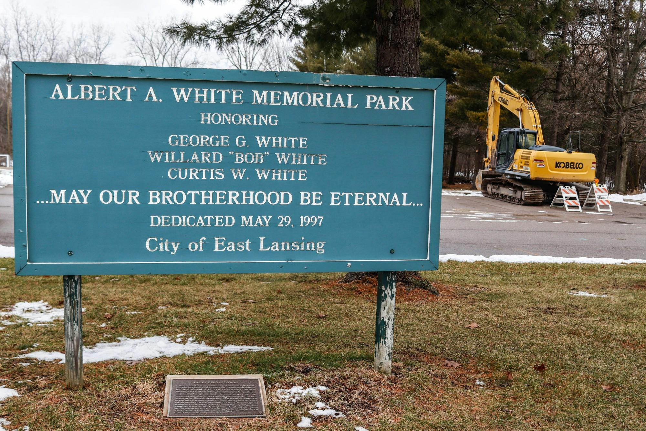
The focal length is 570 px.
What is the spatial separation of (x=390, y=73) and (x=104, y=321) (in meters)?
3.92

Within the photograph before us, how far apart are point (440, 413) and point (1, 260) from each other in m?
7.09

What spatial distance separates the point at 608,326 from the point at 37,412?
4698 millimetres

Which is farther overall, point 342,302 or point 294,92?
point 342,302

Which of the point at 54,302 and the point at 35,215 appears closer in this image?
the point at 35,215

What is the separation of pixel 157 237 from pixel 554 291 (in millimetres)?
5193

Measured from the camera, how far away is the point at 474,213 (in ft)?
57.1

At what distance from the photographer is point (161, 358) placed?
162 inches

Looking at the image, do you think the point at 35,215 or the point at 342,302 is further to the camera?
the point at 342,302

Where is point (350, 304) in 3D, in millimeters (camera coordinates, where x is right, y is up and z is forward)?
(294, -938, 5977)

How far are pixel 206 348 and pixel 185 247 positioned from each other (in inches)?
53.3

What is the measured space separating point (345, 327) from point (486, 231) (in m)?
8.98

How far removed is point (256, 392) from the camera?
3516 millimetres

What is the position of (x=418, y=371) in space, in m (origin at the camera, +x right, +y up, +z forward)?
(0.66, -1.08, 3.94)

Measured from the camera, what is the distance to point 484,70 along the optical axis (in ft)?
89.8

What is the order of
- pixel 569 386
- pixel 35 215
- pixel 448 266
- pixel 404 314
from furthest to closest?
pixel 448 266 → pixel 404 314 → pixel 569 386 → pixel 35 215

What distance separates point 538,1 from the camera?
8.16 metres

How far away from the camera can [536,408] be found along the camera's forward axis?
3449 mm

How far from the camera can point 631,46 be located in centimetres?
2773

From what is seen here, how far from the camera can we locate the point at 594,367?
415 centimetres

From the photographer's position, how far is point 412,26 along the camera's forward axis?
6188 mm

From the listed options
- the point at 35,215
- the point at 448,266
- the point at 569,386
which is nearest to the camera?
the point at 35,215

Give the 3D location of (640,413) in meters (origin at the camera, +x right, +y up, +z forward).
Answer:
(1.91, -1.19, 3.42)
